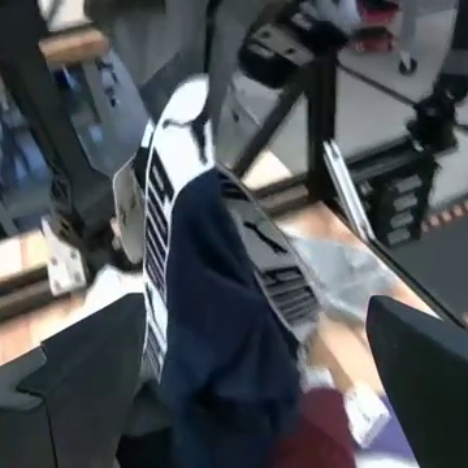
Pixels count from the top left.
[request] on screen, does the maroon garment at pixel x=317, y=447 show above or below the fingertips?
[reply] below
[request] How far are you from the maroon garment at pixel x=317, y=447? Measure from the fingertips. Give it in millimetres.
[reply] 261
